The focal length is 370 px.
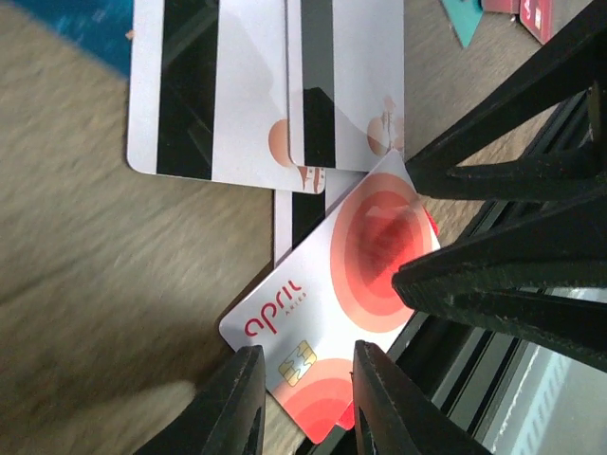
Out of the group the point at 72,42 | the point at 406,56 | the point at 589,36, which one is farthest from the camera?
the point at 406,56

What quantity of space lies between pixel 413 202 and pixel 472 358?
0.305ft

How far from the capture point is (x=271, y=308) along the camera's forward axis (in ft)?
0.327

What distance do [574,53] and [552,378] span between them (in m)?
0.232

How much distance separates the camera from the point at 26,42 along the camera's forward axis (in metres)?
0.064

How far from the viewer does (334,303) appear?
115 mm

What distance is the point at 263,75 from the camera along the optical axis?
9.6cm

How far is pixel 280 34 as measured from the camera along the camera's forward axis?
99 millimetres

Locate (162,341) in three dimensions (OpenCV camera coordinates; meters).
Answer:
(-0.032, 0.025, 0.082)

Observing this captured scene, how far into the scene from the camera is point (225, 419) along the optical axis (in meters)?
0.061

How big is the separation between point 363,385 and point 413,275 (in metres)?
0.033

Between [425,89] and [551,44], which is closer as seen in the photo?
[551,44]

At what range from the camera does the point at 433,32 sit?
148mm

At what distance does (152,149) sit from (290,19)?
5.4 cm

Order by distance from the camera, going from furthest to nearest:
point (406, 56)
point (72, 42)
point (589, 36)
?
point (406, 56), point (589, 36), point (72, 42)

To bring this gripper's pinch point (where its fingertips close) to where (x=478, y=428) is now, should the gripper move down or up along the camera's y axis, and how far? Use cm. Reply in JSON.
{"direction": "down", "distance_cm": 6.3}

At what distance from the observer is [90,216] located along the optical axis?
7.2cm

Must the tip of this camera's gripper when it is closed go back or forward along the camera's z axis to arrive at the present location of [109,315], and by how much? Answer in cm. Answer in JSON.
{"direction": "back", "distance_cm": 2.0}

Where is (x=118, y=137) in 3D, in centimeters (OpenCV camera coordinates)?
(-3.8, -1.9, 7.5)

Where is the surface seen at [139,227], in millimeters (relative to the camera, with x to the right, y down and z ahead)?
(-35, -1, 78)

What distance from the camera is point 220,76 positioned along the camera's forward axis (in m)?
0.088

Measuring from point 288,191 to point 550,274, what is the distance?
0.211 feet

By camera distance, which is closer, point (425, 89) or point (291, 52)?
point (291, 52)

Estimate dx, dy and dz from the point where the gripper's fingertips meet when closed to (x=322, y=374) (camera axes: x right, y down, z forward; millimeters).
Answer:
(4, 9, 17)

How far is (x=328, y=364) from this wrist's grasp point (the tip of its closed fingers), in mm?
21

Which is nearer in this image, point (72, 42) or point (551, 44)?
point (72, 42)

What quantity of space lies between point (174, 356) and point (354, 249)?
0.062 meters
